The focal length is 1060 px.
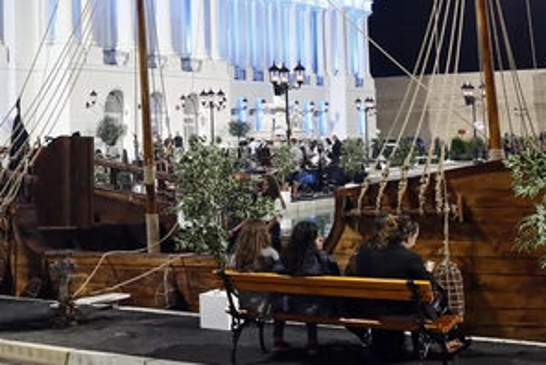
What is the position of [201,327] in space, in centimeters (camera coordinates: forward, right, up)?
(1220, -82, -164)

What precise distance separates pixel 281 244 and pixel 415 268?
3923 millimetres

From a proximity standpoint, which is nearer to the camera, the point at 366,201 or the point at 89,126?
the point at 366,201

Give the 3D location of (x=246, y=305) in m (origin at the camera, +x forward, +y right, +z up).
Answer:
(10.82, -0.28, -1.22)

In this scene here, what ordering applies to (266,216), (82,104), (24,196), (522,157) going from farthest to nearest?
1. (82,104)
2. (24,196)
3. (266,216)
4. (522,157)

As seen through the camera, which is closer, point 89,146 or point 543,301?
point 543,301

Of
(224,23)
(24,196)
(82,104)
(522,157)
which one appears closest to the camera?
(522,157)

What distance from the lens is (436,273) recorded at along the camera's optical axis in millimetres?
11476

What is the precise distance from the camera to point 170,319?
42.2ft

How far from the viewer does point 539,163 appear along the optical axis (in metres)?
10.8

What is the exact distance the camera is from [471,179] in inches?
464

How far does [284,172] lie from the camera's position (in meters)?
35.8

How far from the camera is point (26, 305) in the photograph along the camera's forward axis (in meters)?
14.1

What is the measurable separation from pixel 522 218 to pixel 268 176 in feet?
50.5

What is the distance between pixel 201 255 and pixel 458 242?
11.6 feet

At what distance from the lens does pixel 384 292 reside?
9.69 m

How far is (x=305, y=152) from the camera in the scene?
157 feet

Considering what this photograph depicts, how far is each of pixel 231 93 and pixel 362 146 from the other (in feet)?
101

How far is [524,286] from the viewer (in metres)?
11.7

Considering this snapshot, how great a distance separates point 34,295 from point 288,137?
2725 centimetres

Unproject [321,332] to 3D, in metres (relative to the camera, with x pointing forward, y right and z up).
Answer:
(12.15, 0.52, -1.66)

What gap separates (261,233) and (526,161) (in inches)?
112
